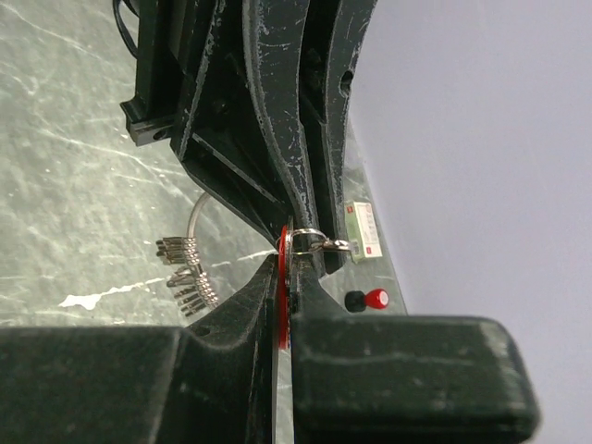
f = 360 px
Prompt: In the actual world, the point at (180, 172) is how far from the point at (350, 290) in mm? Roughly is fine. Say it as you would aloud.
Response: Three hundred seventy-two millimetres.

Prompt: In the actual world, the point at (218, 311) is how far from the point at (245, 210) in mm? Roughly is fine. Say it as you would aloud.
Response: Seventy-six millimetres.

Prompt: In the actual world, the point at (473, 265) is how far from the point at (345, 26) in mm? Roughly is fine. Say it as you would aloud.
Response: Six hundred seventy-five millimetres.

Prompt: Report the depth value at the point at (473, 265). [mm] Roughly is fine. Say it as you would aloud.
Response: Six hundred ninety-eight millimetres.

